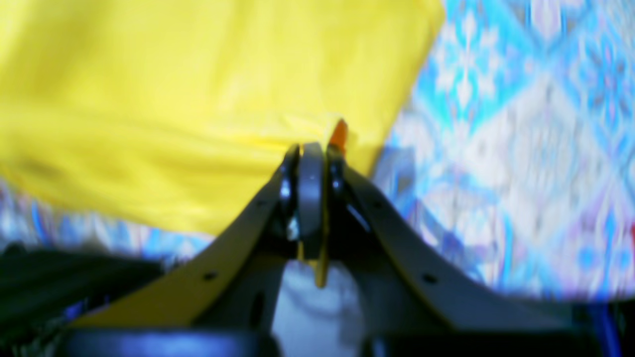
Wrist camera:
### Tell me the distance between the surface at x=202, y=220 and the surface at x=584, y=172. I need it in m. Leave out the unit.
0.283

### What's the z-distance of the surface at x=202, y=220 from the camera in m? Leave out the unit.
0.179

### Distance of the surface at x=379, y=79 from the lens in m? Leave out the unit.
0.199

### What's the distance to the surface at x=72, y=29 from the camera position in m? Leave out the unit.
0.188

### How far away does the surface at x=584, y=172 sit from the point where this was shot in m? Leave out the unit.
0.205

